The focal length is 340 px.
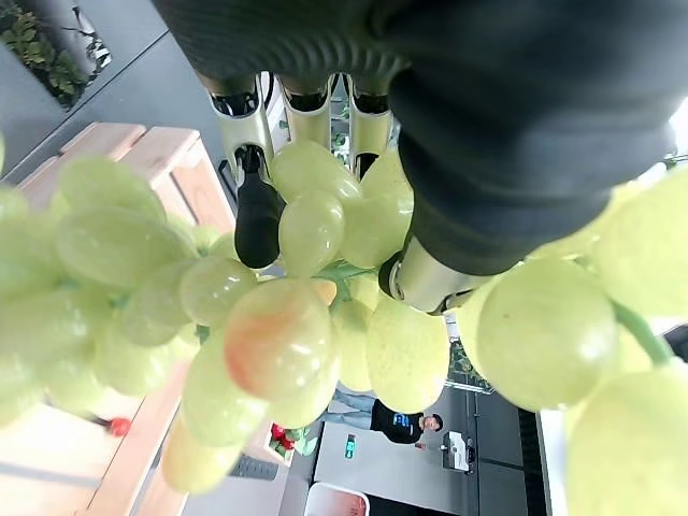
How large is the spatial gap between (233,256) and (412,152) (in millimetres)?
95

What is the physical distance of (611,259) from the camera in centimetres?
8.7

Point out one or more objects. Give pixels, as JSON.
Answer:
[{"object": "grapes", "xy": [280, 333]}]

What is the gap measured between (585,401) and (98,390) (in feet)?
0.525

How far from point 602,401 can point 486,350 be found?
2.8cm

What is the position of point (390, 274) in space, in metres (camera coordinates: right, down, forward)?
(0.012, -0.001, 0.105)

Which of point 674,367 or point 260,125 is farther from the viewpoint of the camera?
point 260,125

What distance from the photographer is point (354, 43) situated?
2.33 inches

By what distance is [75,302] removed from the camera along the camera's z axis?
0.117 meters

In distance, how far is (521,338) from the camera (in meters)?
0.089

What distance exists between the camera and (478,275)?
0.079m

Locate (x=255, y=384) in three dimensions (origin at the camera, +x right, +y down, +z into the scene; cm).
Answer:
(-2.6, 2.9, 9.2)

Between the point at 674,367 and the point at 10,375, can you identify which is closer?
the point at 674,367

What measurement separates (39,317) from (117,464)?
472 millimetres

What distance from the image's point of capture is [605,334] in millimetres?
82

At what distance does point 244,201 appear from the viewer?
0.406 feet

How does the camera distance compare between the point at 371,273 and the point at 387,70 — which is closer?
the point at 387,70

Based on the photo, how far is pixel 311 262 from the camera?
112 millimetres
